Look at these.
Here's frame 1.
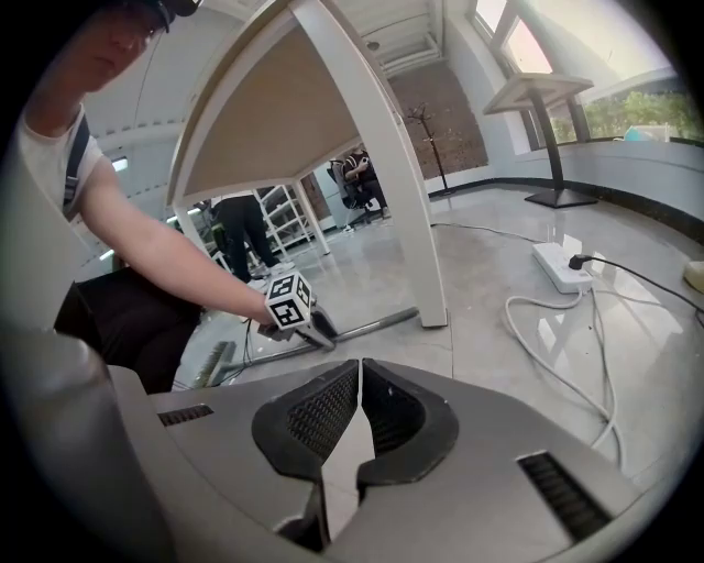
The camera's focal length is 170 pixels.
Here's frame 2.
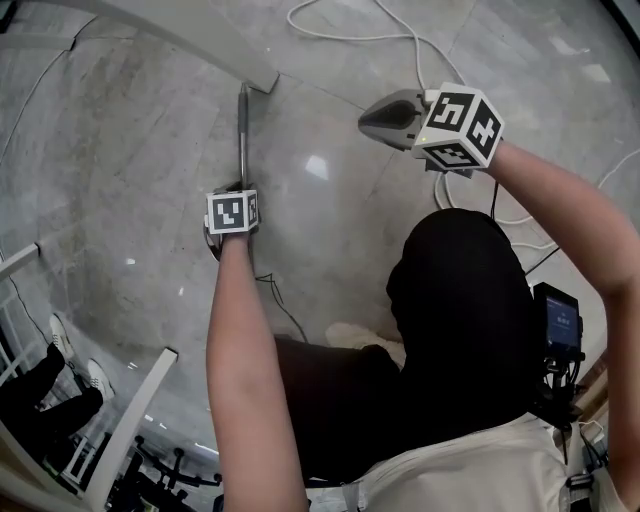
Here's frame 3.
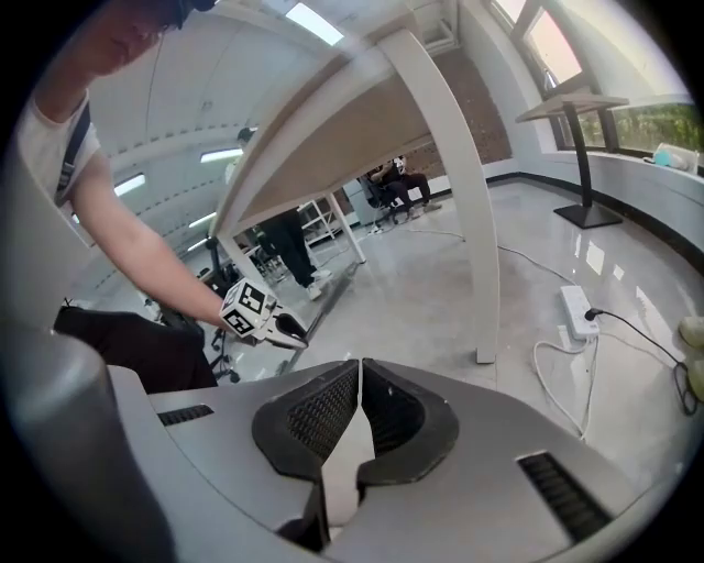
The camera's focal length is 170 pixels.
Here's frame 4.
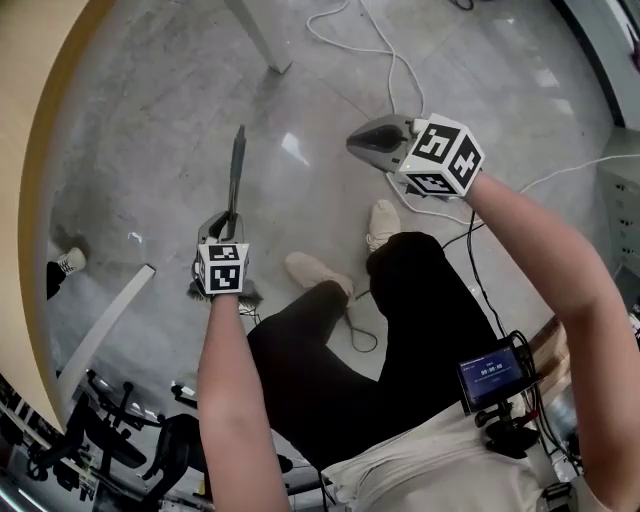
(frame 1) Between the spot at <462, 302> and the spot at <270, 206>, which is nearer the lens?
The spot at <462, 302> is closer to the camera.
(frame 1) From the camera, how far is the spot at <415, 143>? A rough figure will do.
I'd say 89in.
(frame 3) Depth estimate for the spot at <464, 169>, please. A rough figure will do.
Close to 7in.
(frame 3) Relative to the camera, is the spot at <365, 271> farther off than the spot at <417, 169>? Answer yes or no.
No
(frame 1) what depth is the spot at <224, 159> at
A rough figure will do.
It's roughly 17in from the lens.
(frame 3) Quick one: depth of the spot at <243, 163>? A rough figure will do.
I'd estimate 11in.
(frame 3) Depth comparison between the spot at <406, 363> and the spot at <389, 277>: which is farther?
The spot at <389, 277> is the farther one.
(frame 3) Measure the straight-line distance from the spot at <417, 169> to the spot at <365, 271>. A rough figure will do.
About 96in apart.
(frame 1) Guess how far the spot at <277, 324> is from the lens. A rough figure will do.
13in, roughly.
